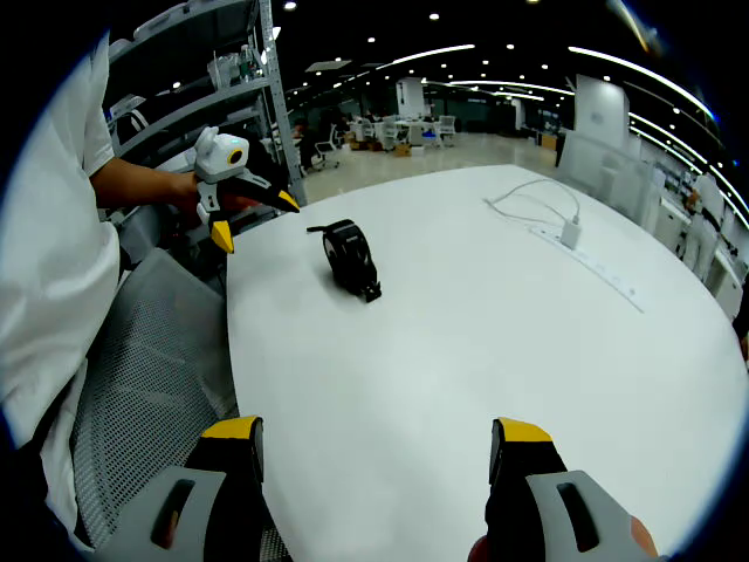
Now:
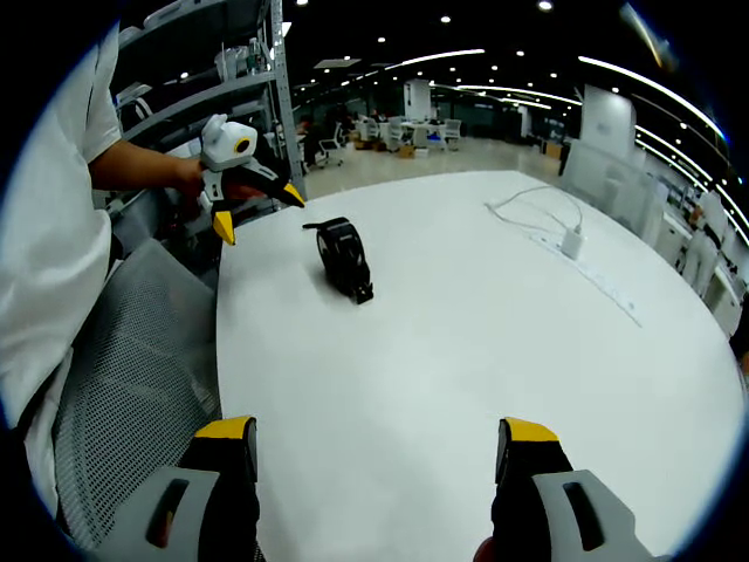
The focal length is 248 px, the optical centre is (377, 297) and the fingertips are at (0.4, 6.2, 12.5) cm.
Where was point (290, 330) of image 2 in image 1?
[301, 331]
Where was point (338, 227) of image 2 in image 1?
[344, 229]
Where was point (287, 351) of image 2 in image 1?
[298, 352]
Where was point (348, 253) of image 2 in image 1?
[355, 254]
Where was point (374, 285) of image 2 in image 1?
[381, 284]
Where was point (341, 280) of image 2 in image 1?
[348, 280]
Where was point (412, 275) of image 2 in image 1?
[417, 273]
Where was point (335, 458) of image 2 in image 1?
[343, 453]
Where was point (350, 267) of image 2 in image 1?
[357, 267]
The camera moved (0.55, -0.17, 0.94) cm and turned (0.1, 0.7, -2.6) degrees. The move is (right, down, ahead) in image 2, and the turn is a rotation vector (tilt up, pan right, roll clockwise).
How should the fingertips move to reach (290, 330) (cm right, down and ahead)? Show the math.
In image 1: (301, 331)
Lens distortion: small
With the camera's turn undone = (301, 331) rotated by (-0.1, -0.7, 2.6) degrees = (296, 328)
Shift in x = 296 - 290 = 6 px, too small to triangulate
Depth ≈ 28.2 cm
Right of the camera ≈ -10.3 cm
Down from the camera ≈ 4.0 cm
From the fingertips = (right, down, depth) - fingertips = (-10.3, 4.0, 28.2) - (0.4, 6.2, 12.5) = (-10.7, -2.2, 15.7) cm
Would closing now pinch that exact spot? no
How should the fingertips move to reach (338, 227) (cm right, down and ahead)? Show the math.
In image 1: (344, 229)
Lens distortion: small
With the camera's turn undone = (344, 229) rotated by (-0.1, -0.7, 2.6) degrees = (344, 228)
Shift in x = 344 - 338 = 6 px, too small to triangulate
Depth ≈ 30.0 cm
Right of the camera ≈ -4.8 cm
Down from the camera ≈ -8.7 cm
From the fingertips = (right, down, depth) - fingertips = (-4.8, -8.7, 30.0) - (0.4, 6.2, 12.5) = (-5.2, -14.9, 17.5) cm
Would closing now pinch that exact spot? no
